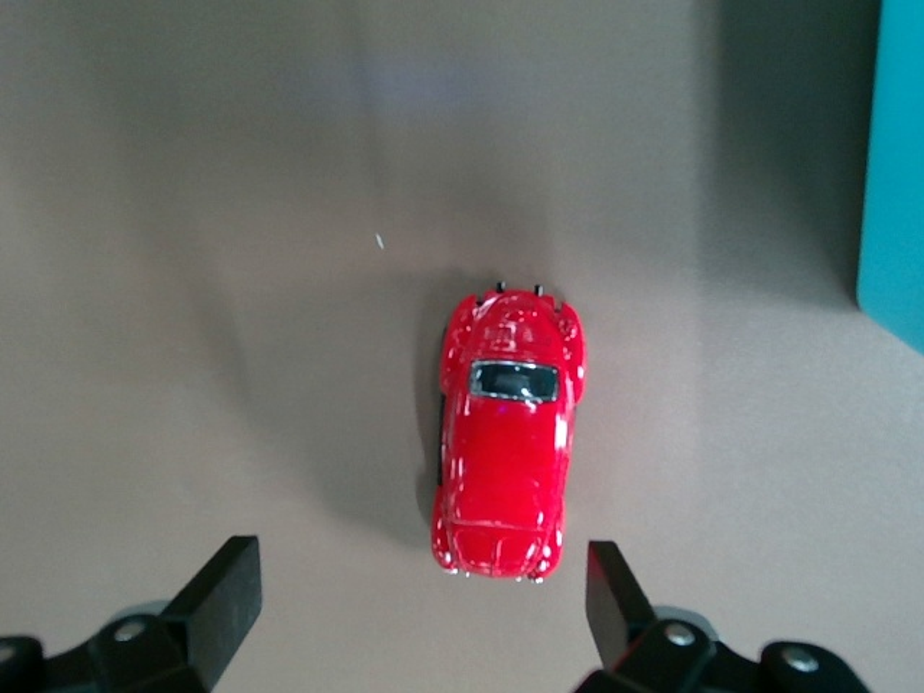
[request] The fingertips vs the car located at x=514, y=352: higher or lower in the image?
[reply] The fingertips are lower in the image.
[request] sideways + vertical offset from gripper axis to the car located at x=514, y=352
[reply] It's 25 mm to the right and 58 mm up.
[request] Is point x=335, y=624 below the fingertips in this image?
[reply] Yes.
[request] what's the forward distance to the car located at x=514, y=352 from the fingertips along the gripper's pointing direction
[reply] About 7 mm along the axis.
